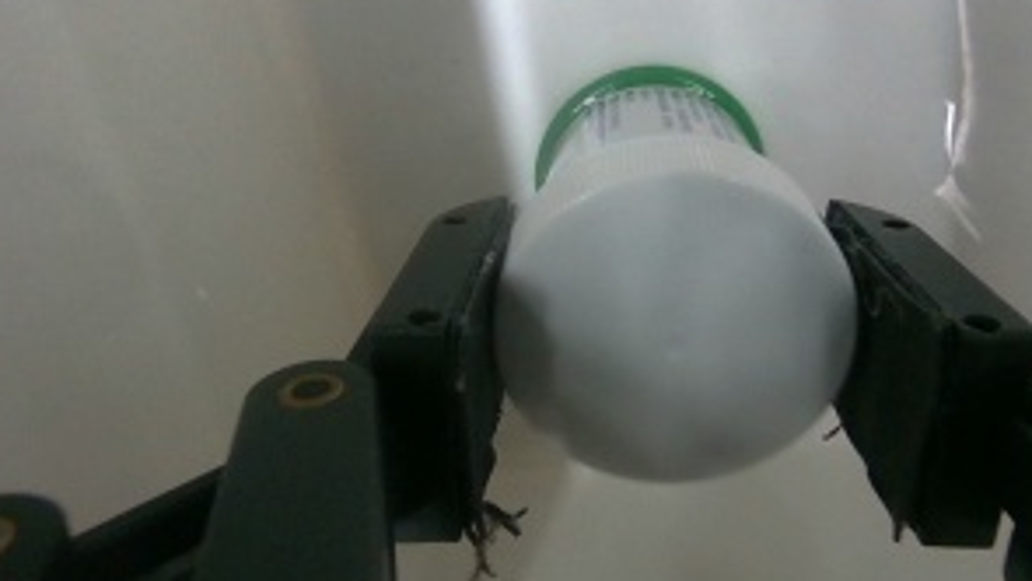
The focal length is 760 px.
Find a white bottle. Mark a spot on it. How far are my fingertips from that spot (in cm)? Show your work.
Where the fingertips would meet: at (650, 271), depth ≈ 11.2 cm
White bottle: at (676, 323), depth ≈ 8.3 cm
Forward = object depth - fingertip depth = 8.3 - 11.2 = -2.9 cm
Right of the fingertips ≈ 0.1 cm
Down from the fingertips ≈ 0.4 cm
Distance = sqrt(forward^2 + right^2 + down^2) = sqrt((-2.9)^2 + 0.1^2 + 0.4^2) = 2.9 cm
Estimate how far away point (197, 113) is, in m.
0.134
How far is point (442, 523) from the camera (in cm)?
7.8
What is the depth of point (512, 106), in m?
0.133
